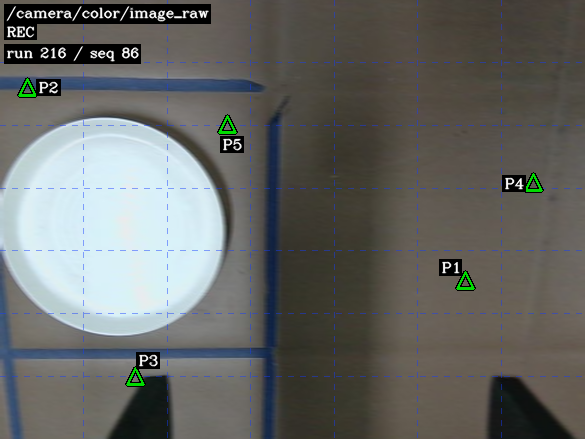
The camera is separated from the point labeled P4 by 44.9 centimeters.
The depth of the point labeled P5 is 42.4 centimeters.
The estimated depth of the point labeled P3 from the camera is 47.3 centimeters.
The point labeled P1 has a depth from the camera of 46.7 centimeters.
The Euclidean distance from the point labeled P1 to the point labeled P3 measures 31.0 centimeters.
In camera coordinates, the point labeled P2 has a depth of 40.9 centimeters.
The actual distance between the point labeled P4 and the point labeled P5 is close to 26.3 centimeters.
